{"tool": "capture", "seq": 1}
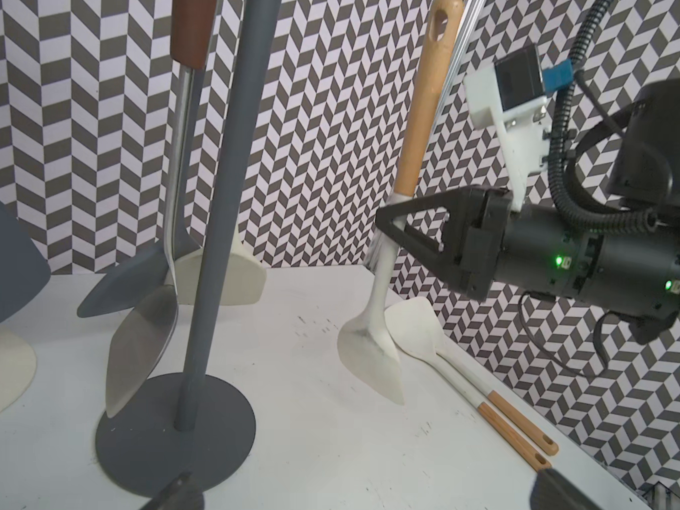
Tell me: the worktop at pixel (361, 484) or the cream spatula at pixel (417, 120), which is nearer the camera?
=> cream spatula
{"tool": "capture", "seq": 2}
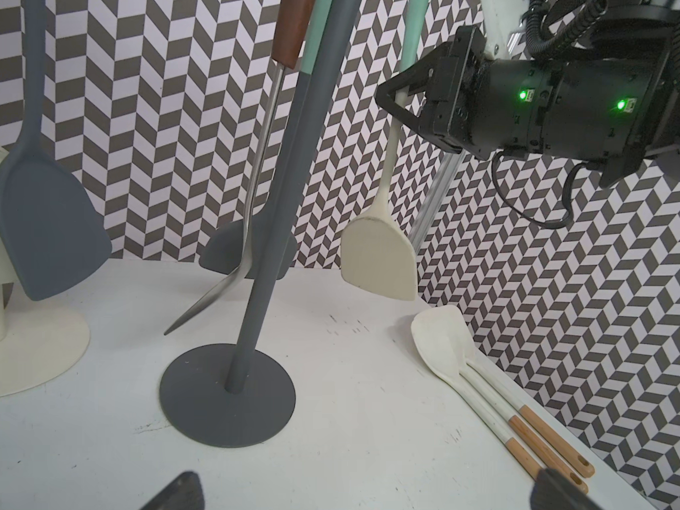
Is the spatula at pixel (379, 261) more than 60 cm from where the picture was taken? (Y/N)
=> N
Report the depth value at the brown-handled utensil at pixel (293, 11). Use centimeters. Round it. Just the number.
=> 23
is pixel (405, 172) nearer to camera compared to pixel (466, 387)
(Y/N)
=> N
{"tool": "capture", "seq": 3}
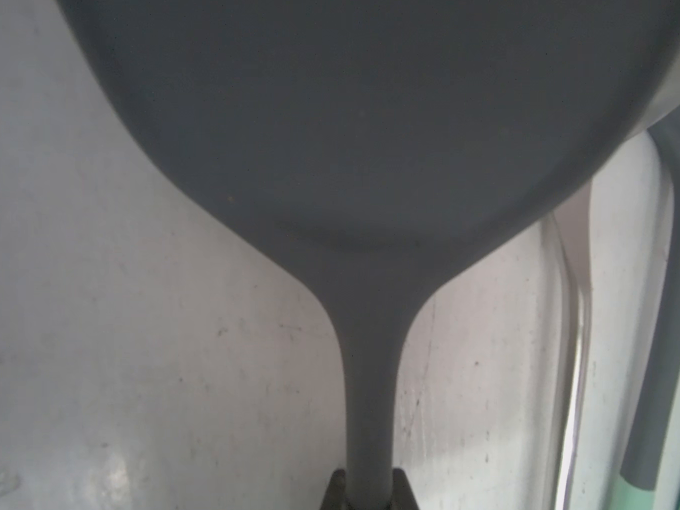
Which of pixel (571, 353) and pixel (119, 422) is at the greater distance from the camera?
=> pixel (571, 353)
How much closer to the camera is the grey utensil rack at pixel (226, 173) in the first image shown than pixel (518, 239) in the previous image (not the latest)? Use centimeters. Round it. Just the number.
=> 48
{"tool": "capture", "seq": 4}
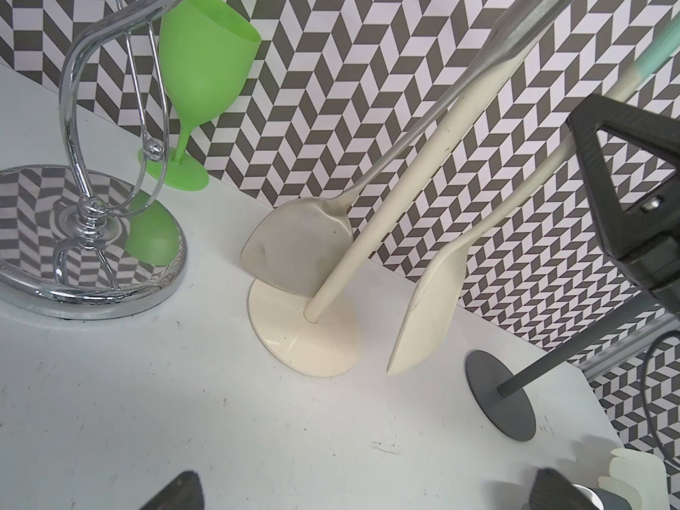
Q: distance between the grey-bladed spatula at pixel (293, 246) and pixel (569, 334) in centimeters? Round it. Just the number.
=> 66
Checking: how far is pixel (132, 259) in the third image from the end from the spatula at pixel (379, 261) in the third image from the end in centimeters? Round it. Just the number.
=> 39
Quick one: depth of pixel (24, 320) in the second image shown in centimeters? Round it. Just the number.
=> 35
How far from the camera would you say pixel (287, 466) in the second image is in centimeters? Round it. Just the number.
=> 31
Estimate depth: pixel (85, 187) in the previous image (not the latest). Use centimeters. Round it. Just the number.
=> 7
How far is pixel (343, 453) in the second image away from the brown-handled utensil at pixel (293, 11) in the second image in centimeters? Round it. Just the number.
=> 37
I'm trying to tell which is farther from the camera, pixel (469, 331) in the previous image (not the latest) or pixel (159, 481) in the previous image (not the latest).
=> pixel (469, 331) in the previous image (not the latest)
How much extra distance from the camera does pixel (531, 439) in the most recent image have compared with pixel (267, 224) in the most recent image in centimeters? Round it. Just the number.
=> 14
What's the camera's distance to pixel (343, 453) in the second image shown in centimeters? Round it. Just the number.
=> 35
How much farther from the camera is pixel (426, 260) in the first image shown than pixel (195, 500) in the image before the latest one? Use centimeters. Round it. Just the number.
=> 18
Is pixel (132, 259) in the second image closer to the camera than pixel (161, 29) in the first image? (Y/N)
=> N
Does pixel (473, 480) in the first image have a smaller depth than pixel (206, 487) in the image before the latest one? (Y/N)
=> N
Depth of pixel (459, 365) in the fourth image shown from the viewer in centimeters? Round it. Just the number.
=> 50
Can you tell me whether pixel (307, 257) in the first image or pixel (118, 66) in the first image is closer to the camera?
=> pixel (118, 66) in the first image
